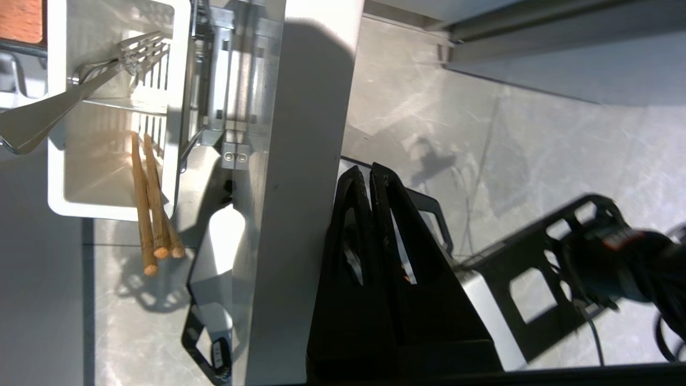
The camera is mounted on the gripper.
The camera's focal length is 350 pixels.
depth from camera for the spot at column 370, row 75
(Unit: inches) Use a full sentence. The spot at column 370, row 75 has a depth from the camera of 35.5 inches.
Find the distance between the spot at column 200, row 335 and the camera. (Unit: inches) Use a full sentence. The spot at column 200, row 335 appears at a camera distance of 26.7 inches.
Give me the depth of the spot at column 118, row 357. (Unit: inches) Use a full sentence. The spot at column 118, row 357 sits 33.0 inches from the camera.
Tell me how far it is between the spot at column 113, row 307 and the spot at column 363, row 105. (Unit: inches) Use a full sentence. Between the spot at column 113, row 307 and the spot at column 363, row 105, the distance is 30.9 inches.
